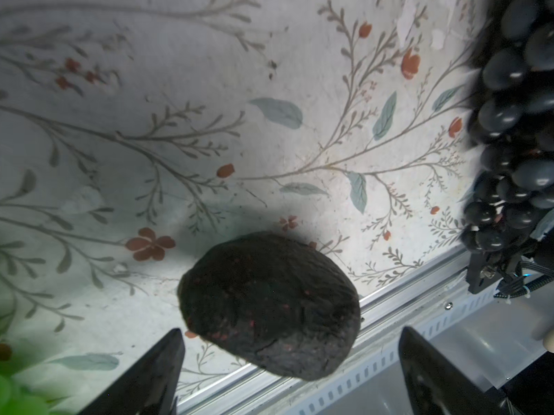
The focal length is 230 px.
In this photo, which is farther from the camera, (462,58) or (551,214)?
(551,214)

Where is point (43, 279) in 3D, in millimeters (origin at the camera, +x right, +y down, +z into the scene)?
(-98, 29, 105)

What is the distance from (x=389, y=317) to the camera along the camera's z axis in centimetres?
21.5

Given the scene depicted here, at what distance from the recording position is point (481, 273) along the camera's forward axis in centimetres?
22.6

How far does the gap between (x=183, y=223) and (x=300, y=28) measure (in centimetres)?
9.5

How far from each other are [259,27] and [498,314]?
17.67 inches

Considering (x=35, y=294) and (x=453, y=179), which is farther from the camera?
(x=453, y=179)

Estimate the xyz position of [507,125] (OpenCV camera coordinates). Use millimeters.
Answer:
(126, -42, 121)

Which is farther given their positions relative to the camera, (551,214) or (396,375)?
(396,375)

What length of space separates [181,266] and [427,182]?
6.40 inches

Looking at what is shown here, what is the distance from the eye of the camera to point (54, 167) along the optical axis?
0.090 metres

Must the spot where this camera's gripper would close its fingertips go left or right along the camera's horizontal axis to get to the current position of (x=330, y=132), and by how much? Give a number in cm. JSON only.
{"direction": "right", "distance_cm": 2.3}

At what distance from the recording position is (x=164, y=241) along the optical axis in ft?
0.377

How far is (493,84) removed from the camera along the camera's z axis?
11.5cm

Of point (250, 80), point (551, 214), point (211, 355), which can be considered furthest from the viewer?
point (551, 214)

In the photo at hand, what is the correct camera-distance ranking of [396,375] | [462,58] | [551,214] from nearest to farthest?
[462,58] → [551,214] → [396,375]

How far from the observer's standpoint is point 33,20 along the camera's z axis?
74 mm

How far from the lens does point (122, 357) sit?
13.5 cm

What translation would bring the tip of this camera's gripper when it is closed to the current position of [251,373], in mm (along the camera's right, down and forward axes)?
(-23, 69, 87)

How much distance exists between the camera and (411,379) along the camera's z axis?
8.2 cm

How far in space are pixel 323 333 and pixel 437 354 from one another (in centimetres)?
3.9

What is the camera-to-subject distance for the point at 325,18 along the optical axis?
0.316 ft

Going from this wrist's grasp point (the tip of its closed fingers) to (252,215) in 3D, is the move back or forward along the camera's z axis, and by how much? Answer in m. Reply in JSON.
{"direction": "forward", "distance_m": 0.030}

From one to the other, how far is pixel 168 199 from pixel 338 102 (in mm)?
90

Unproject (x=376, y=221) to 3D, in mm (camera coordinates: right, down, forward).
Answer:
(68, 9, 156)

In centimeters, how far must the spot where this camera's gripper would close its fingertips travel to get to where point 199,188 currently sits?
7.3

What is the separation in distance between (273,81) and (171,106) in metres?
0.042
